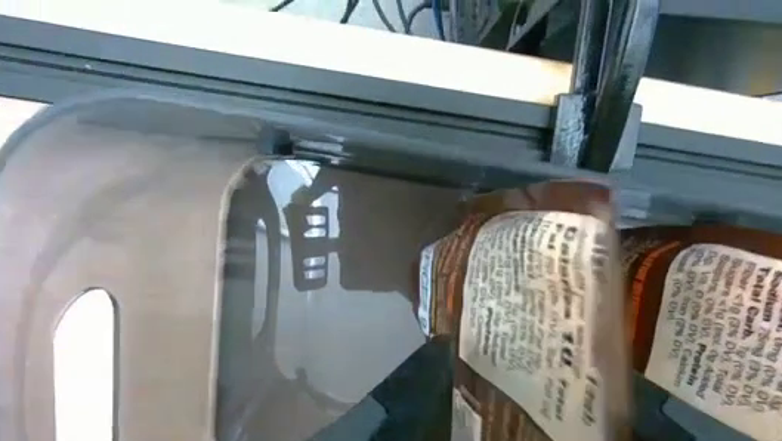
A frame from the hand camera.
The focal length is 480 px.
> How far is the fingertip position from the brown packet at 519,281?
The Euclidean distance from the gripper fingertips to the brown packet at 519,281 is 2.9 cm.
